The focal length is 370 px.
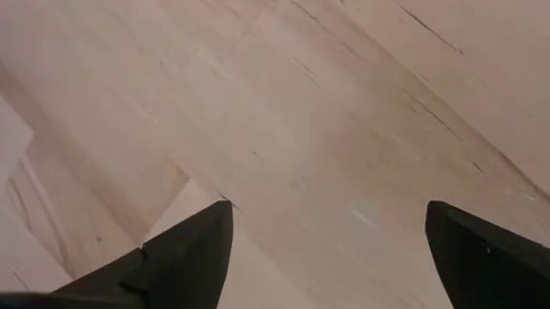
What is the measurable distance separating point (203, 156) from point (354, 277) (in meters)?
0.080

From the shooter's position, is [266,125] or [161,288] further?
[266,125]

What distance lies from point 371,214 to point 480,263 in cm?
6.1

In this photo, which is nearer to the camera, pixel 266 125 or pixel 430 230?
pixel 430 230

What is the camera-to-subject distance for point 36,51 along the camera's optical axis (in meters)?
0.186

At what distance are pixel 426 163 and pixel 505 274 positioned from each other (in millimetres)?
63

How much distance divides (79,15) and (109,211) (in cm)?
9.2

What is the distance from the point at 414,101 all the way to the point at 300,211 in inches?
2.39

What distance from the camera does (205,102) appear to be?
156 mm

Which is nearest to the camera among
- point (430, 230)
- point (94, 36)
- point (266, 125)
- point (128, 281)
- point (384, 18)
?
point (128, 281)

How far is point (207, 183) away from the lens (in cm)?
16.1

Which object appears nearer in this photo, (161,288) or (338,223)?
(161,288)

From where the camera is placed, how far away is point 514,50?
114 mm

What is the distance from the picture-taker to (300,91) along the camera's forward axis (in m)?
0.141

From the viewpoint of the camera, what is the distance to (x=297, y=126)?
0.144m

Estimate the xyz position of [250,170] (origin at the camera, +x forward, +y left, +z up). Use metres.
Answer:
(0.153, 0.010, -0.007)

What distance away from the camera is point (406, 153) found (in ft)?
0.427

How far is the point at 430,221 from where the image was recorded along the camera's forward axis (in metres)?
0.103

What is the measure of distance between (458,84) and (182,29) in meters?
0.111

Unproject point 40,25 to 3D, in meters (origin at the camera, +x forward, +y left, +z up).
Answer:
(0.183, 0.113, 0.062)

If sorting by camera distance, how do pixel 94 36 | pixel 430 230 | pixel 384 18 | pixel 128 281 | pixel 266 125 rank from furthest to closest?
pixel 94 36 → pixel 266 125 → pixel 384 18 → pixel 430 230 → pixel 128 281

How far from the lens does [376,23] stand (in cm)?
12.8

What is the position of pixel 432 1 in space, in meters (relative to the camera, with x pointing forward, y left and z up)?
(0.120, -0.054, 0.052)
